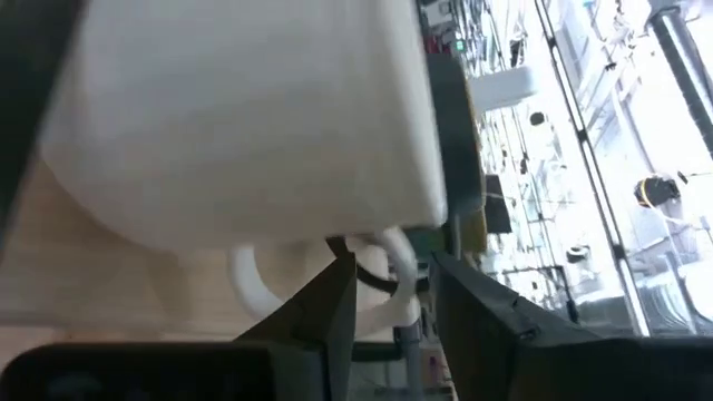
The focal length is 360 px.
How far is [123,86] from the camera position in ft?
0.239

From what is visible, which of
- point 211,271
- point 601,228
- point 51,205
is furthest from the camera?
point 601,228

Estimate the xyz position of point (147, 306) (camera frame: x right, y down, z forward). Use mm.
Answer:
(-65, 32, 110)

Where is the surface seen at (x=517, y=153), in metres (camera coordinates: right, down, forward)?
(1.905, -0.581, 4.273)

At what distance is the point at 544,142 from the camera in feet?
13.558

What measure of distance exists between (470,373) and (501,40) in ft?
17.106

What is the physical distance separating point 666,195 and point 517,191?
138.6cm

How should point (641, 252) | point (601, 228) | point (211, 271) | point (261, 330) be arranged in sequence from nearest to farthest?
point (261, 330) < point (211, 271) < point (641, 252) < point (601, 228)

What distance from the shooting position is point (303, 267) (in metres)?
0.224

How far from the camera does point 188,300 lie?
0.127m

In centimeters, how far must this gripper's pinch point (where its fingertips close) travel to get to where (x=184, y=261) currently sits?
7.4

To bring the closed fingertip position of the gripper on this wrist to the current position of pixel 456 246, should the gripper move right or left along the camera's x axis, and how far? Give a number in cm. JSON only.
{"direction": "right", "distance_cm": 4.4}

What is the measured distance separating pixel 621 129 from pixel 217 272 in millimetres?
4318

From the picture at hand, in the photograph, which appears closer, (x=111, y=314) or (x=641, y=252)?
(x=111, y=314)

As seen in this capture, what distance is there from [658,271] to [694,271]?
1.039 feet

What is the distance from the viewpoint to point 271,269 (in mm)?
189

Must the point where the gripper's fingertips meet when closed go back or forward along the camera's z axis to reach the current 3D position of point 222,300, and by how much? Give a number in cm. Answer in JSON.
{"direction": "forward", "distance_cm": 3.6}

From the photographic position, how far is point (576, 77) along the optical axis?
3.985 meters

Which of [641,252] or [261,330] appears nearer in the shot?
[261,330]

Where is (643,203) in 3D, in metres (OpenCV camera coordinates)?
(2.625, 0.011, 3.275)

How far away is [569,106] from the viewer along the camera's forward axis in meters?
4.008

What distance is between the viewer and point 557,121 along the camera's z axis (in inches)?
160.98

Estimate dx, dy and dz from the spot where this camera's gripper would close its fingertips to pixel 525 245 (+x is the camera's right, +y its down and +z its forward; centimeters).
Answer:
(189.5, 47.6, 396.5)

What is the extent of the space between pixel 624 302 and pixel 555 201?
3.904ft

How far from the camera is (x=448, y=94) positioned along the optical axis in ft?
0.587

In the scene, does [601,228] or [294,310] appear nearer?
[294,310]

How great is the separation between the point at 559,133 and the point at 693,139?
4.371 ft
